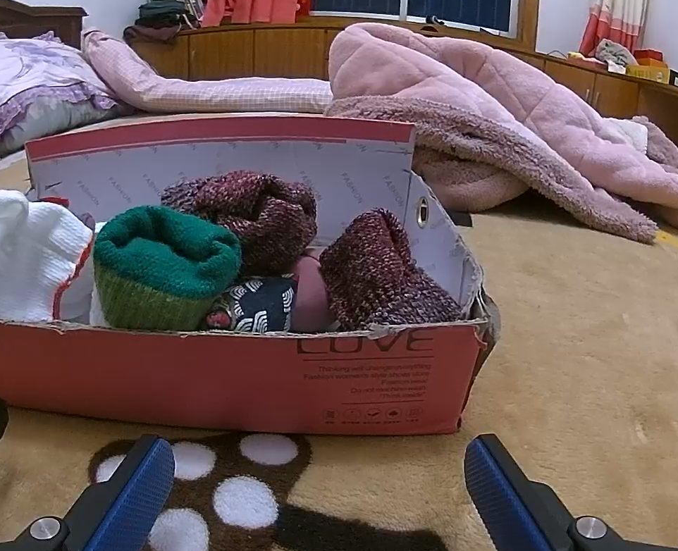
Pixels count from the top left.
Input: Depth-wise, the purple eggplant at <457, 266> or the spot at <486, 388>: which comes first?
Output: Not in view
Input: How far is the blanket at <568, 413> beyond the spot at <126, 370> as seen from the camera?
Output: 0.030 m
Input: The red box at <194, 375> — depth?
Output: 0.135 m
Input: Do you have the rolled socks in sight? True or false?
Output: True
